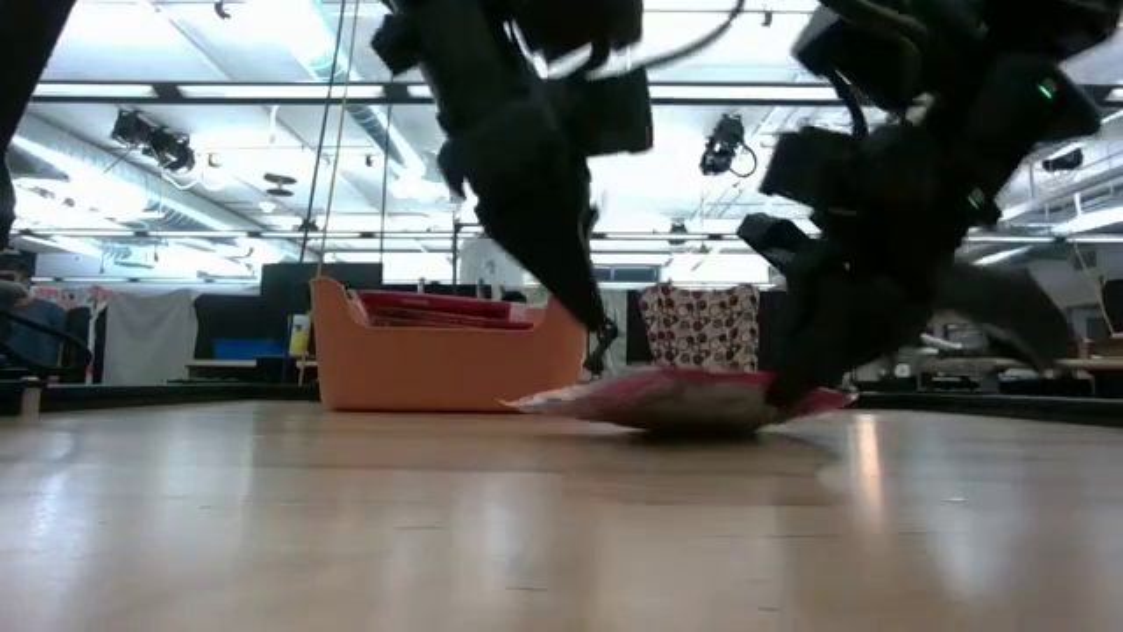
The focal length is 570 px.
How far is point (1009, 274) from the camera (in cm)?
21.6
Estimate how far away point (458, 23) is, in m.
0.316
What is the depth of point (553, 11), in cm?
31.8
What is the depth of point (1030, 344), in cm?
22.4
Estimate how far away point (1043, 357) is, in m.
0.229
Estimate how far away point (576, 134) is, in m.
0.243
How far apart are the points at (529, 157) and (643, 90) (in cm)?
10.0
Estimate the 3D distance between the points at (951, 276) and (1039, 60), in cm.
13.3
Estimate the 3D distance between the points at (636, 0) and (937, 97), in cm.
16.8
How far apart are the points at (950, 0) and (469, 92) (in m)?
0.232
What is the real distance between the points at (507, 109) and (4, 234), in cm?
39.7
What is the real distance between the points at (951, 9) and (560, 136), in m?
0.187
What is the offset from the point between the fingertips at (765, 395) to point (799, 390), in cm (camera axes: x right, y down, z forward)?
1.6, -0.4, -0.6
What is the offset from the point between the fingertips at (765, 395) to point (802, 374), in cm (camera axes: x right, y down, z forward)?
1.5, -1.3, -1.2
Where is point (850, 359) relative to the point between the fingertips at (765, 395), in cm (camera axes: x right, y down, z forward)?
3.9, -2.2, -1.6
